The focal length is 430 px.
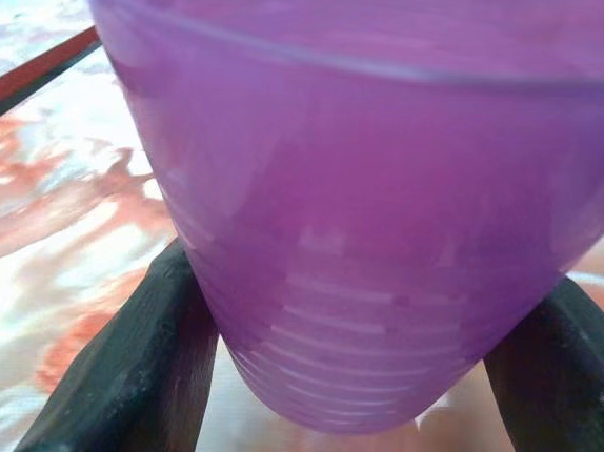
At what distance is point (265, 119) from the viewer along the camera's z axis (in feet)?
0.163

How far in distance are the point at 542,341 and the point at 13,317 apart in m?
0.163

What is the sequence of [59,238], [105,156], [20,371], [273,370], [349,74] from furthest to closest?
[105,156], [59,238], [20,371], [273,370], [349,74]

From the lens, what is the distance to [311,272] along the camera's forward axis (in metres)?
0.055

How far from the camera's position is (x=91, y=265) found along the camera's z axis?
0.555 ft

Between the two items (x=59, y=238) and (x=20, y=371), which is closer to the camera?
(x=20, y=371)

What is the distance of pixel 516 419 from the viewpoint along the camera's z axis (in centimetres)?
7.1

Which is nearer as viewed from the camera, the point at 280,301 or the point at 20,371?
the point at 280,301

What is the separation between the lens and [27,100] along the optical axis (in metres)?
0.309

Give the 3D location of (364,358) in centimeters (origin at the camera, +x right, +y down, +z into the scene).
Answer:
(0.9, 1.9, 6.1)

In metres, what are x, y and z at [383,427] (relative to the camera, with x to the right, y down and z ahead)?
(0.020, 0.049, 0.102)

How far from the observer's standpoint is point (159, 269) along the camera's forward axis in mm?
72

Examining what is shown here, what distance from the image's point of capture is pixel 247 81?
0.162 ft

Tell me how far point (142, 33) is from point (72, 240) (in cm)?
15.3

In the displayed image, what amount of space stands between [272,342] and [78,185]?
189mm

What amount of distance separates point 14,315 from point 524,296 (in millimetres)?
162

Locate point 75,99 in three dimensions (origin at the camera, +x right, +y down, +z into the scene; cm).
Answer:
(-15.9, -8.9, 30.5)

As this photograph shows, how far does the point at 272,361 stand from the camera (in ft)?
0.235

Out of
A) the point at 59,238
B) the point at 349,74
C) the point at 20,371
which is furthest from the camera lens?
the point at 59,238

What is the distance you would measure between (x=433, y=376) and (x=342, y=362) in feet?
0.061

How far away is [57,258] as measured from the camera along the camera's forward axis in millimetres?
174

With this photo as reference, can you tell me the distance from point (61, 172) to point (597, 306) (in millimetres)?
240
